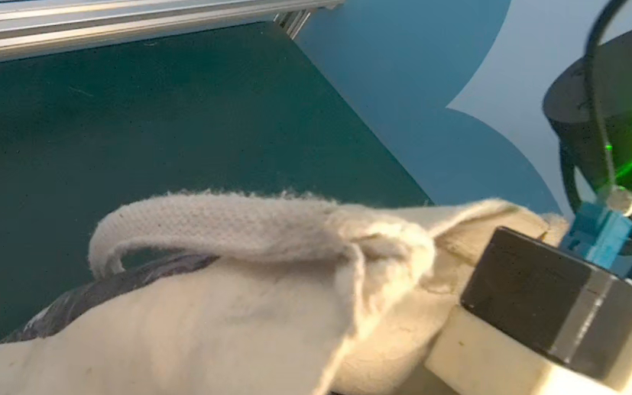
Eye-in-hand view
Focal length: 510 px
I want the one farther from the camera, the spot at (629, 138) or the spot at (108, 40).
spot at (108, 40)
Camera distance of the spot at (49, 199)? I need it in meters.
0.381
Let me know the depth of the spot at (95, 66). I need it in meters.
0.480
